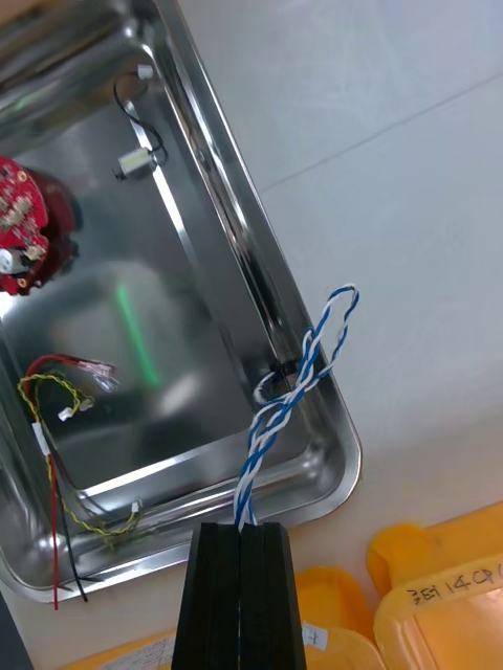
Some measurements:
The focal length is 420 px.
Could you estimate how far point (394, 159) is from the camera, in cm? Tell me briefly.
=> The distance from the camera to point (394, 159) is 25.4cm.
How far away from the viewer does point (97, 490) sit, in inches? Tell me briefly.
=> Point (97, 490) is at a depth of 11.6in.
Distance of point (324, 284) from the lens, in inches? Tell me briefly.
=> Point (324, 284) is at a depth of 10.4in.
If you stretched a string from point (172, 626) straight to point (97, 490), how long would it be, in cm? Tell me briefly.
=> The real-world distance between point (172, 626) and point (97, 490) is approximately 11.2cm.
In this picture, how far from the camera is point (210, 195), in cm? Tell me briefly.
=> The distance from the camera to point (210, 195) is 26.8cm.
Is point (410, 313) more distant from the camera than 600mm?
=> no
